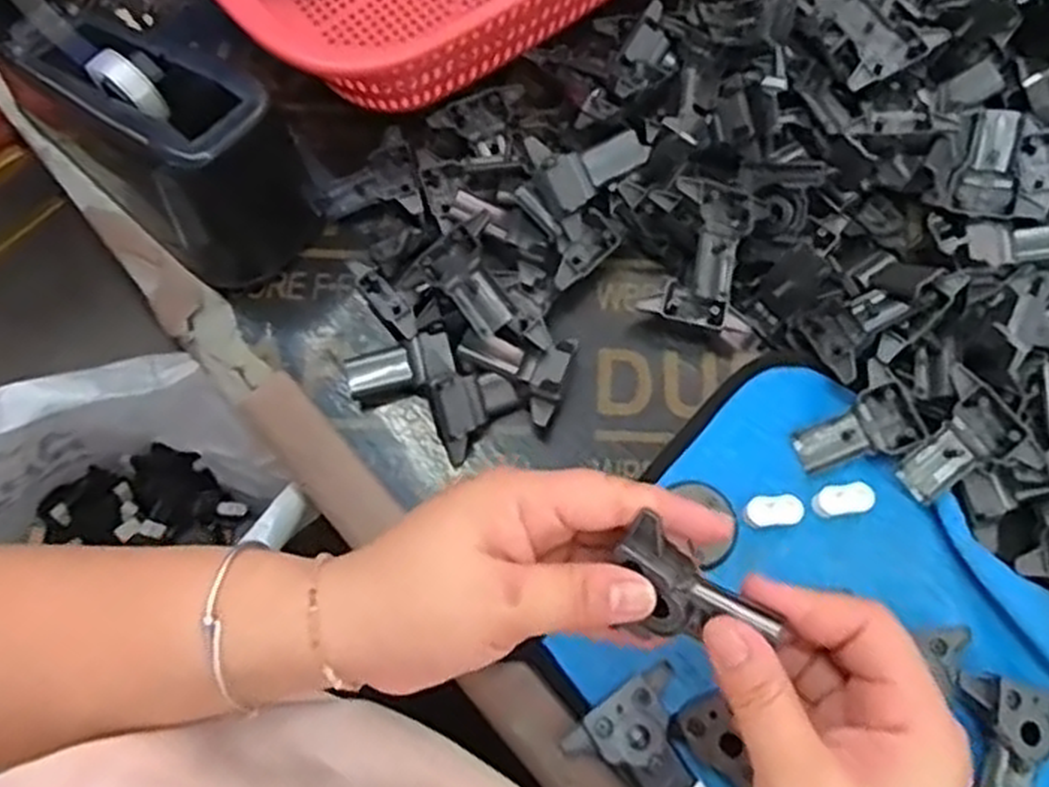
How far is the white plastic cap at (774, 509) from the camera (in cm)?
41.4
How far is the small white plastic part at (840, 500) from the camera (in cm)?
41.3
